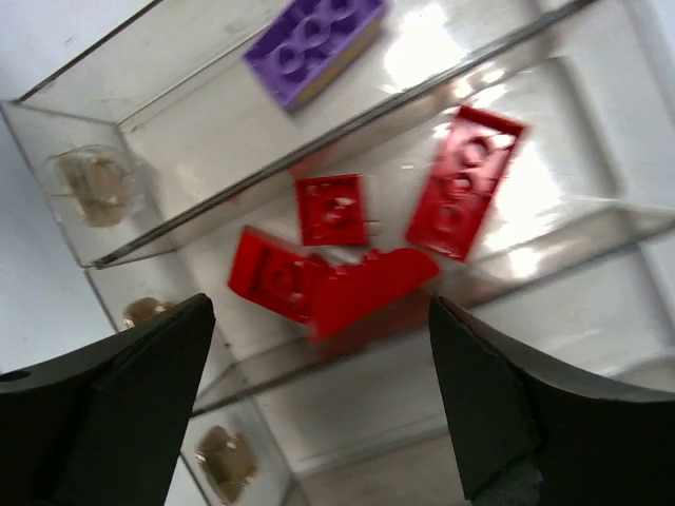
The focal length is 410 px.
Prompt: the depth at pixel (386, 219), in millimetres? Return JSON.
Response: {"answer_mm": 211}

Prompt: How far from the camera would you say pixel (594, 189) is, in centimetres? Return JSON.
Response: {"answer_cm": 19.1}

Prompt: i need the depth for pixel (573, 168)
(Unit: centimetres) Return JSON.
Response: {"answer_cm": 19.1}

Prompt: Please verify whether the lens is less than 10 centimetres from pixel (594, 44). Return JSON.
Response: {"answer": false}

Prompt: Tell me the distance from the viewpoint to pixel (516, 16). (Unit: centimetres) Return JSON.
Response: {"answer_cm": 18.5}

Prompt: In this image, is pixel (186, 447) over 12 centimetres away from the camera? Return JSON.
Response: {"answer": true}

